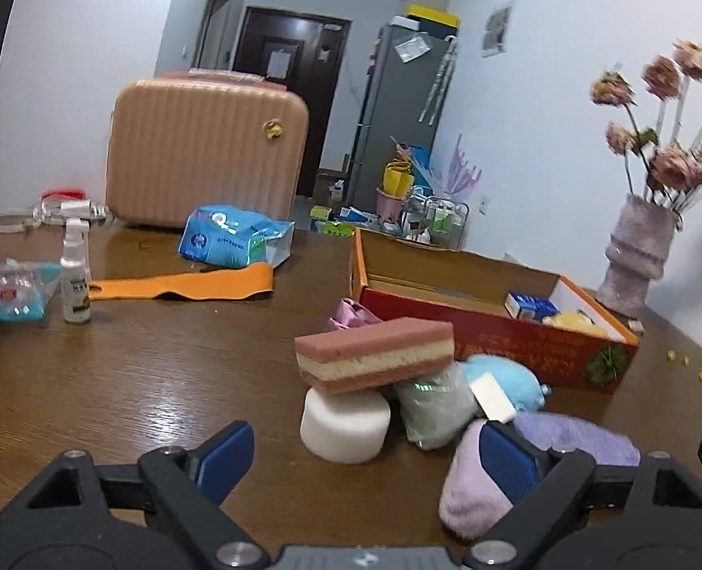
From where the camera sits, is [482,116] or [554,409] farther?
[482,116]

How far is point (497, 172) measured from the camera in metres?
1.990

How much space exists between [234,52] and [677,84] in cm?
473.3

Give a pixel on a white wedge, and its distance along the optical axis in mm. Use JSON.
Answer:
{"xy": [493, 396], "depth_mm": 297}

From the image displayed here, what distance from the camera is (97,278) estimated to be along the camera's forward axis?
449 millimetres

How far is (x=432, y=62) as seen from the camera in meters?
2.898

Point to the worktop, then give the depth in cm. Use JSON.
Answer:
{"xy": [137, 374], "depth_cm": 31.2}

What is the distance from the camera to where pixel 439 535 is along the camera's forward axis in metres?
0.227

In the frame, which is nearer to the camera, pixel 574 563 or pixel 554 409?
pixel 574 563

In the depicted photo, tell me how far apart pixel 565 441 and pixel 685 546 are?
10.19 inches

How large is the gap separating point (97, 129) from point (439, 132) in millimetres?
2399

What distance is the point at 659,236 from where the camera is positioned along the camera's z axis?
68.7 cm

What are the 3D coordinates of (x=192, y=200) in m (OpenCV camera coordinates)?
(-0.240, -0.131, 0.624)

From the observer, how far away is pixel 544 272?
0.621 meters

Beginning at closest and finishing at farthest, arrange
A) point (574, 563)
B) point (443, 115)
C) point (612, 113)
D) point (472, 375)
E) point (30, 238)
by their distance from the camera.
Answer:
point (574, 563)
point (472, 375)
point (30, 238)
point (612, 113)
point (443, 115)

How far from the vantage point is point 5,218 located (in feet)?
1.864

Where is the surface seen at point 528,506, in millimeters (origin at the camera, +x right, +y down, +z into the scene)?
(33, 41, 68)

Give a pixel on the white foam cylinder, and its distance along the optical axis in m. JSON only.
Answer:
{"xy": [345, 424], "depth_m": 0.267}

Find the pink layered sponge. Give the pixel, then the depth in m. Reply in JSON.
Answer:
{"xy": [376, 355], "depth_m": 0.278}

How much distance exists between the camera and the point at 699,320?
29.22 inches

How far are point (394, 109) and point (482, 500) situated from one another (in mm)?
3160
